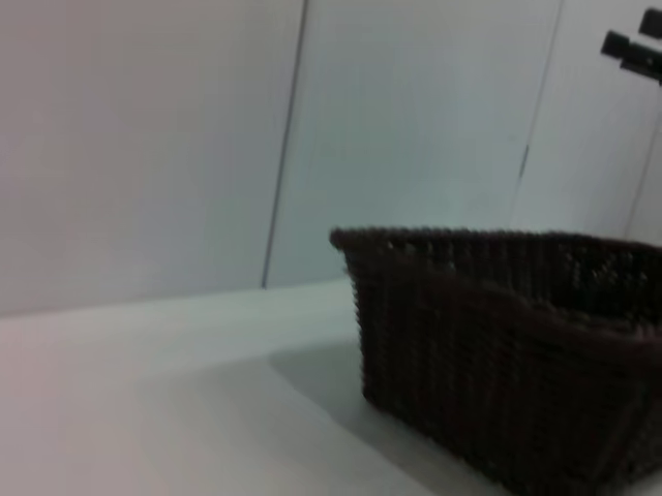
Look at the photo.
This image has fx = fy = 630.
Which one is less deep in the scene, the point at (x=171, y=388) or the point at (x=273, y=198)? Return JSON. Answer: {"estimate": "point at (x=171, y=388)"}
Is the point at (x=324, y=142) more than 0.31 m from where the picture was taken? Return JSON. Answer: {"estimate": true}
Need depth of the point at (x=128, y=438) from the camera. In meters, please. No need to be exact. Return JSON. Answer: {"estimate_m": 0.30}
